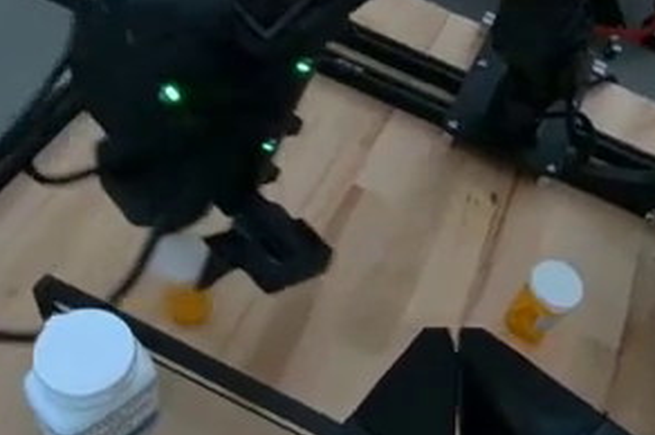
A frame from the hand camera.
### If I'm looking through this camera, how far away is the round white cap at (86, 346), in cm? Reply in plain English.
The depth of the round white cap at (86, 346) is 29.7 cm.

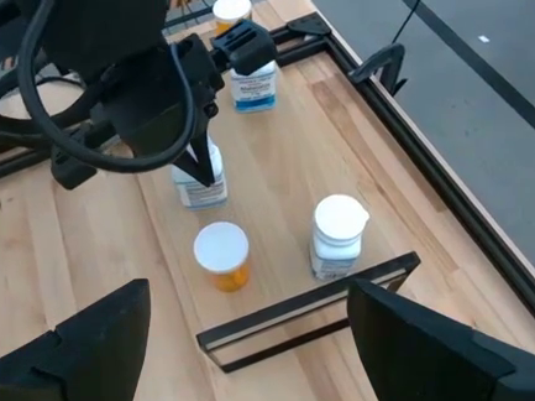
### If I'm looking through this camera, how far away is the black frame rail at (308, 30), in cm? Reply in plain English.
The depth of the black frame rail at (308, 30) is 70.8 cm.

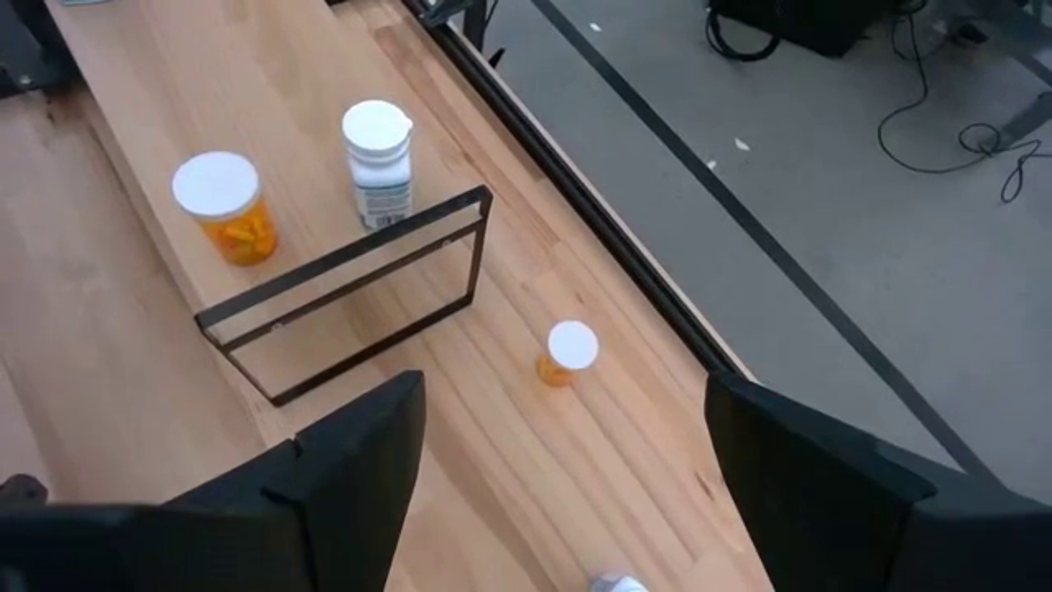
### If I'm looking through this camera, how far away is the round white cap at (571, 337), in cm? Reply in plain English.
The depth of the round white cap at (571, 337) is 46.6 cm.

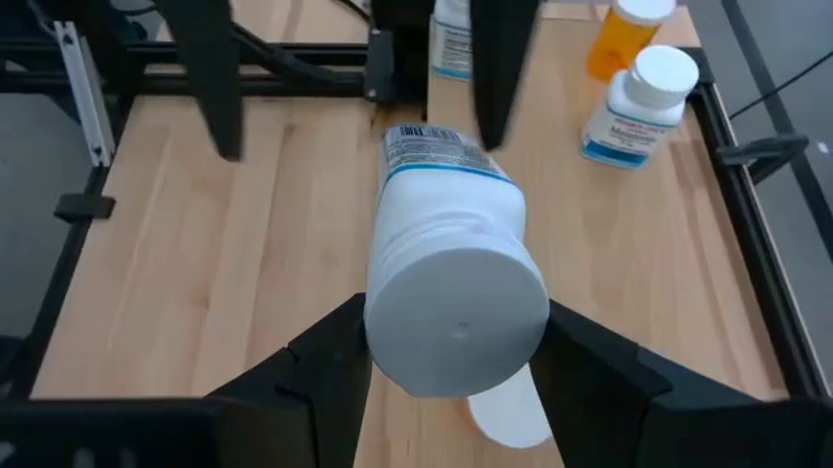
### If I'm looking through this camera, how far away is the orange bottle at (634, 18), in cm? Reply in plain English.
The depth of the orange bottle at (634, 18) is 30.9 cm.

